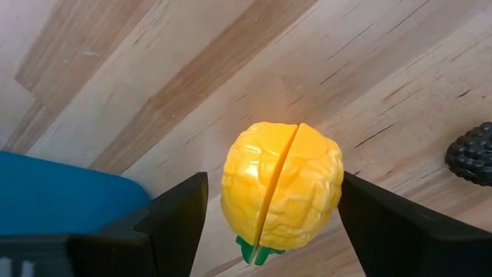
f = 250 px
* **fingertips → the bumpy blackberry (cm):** 8.1
